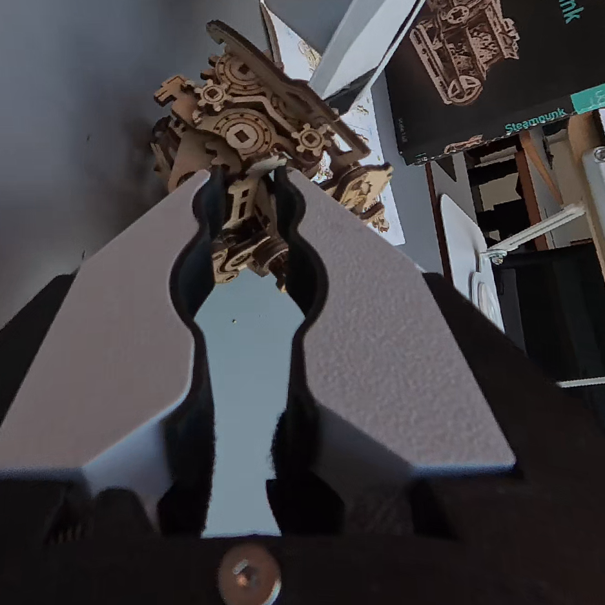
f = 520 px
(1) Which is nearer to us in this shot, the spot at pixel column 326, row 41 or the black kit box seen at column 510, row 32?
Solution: the spot at pixel column 326, row 41
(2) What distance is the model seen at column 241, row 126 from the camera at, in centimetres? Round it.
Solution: about 14 centimetres
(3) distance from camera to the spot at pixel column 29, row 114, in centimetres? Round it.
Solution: about 14 centimetres
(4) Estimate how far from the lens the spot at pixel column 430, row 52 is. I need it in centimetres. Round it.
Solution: about 43 centimetres
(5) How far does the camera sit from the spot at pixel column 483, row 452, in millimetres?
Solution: about 72 millimetres
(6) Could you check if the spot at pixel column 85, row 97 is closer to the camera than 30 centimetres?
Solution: yes
